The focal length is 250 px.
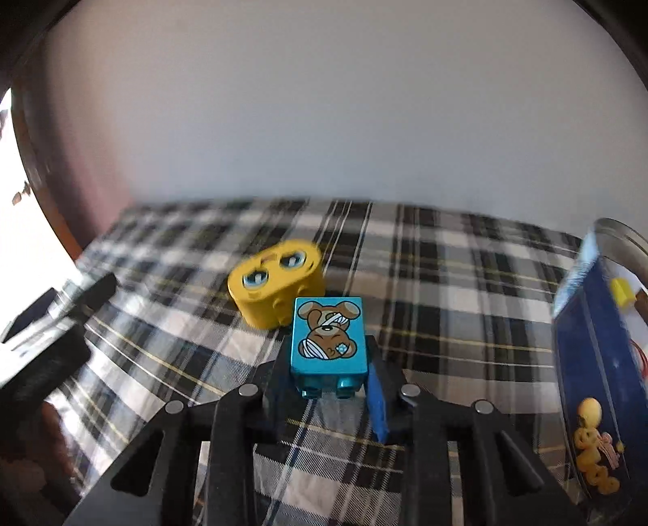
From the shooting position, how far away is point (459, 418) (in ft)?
0.212

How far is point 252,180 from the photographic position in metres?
0.243

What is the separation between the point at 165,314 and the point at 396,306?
18.1 centimetres

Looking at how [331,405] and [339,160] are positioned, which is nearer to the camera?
[331,405]

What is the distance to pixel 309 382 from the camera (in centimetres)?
10.0

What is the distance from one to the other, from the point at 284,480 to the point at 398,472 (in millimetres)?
57

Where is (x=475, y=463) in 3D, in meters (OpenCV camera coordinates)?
(0.045, 0.056, 0.049)

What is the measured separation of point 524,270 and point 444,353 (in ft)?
0.396

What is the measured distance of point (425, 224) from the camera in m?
0.213

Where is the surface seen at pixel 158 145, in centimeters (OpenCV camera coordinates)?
(-20.6, -16.4, 21.9)

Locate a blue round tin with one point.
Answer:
(599,364)

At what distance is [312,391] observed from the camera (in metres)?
0.106

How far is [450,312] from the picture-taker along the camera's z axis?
6.00 inches

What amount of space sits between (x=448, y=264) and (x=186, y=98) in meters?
0.305

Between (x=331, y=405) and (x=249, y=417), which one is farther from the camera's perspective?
(x=331, y=405)

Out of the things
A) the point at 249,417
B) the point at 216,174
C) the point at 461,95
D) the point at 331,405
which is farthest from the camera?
the point at 216,174

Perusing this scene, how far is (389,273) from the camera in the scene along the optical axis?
180mm

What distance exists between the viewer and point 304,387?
0.103 metres
